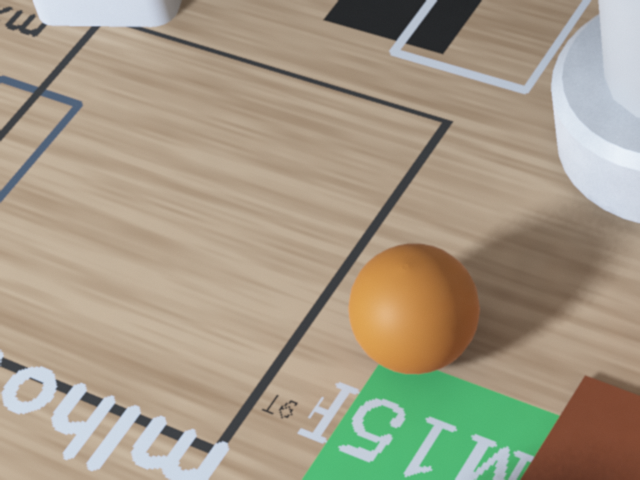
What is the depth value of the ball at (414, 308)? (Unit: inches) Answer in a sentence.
The z-distance from the camera to the ball at (414, 308) is 23.8 inches.
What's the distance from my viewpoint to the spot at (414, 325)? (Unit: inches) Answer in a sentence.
The z-distance from the camera to the spot at (414, 325) is 23.8 inches.
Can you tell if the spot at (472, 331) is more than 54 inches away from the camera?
no
